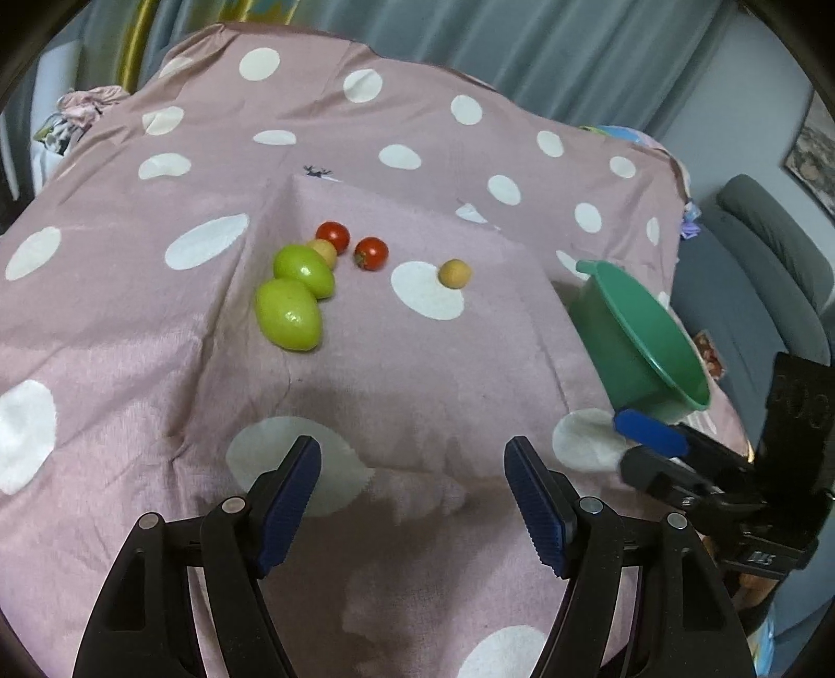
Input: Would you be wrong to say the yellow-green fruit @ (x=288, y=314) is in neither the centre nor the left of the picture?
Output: yes
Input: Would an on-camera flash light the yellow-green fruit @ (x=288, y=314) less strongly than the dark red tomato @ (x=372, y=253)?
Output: no
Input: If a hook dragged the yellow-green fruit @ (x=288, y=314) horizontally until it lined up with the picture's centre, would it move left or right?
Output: right
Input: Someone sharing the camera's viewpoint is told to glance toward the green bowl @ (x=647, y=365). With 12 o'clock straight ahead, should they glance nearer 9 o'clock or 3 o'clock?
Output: 3 o'clock
